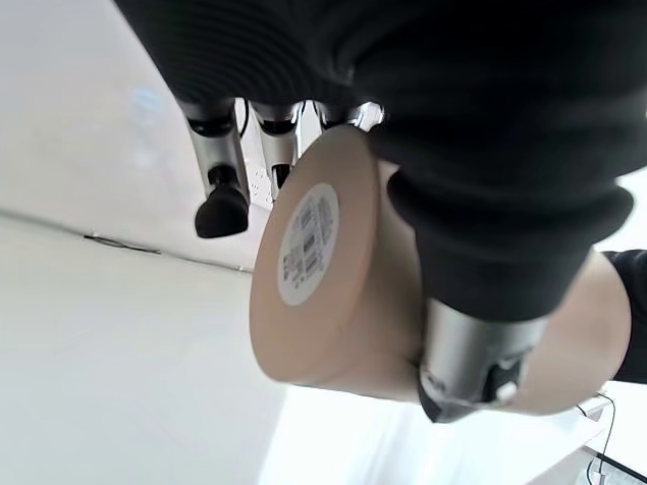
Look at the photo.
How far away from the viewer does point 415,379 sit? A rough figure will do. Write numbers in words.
nine centimetres
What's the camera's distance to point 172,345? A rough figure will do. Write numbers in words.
fifty-eight centimetres
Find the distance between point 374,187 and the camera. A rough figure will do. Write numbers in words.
eight centimetres
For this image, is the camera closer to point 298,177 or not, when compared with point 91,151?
yes
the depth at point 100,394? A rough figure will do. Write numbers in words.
fifty-two centimetres
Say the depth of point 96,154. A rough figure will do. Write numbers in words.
fifty-two centimetres
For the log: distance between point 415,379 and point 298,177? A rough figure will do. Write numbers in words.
eight centimetres
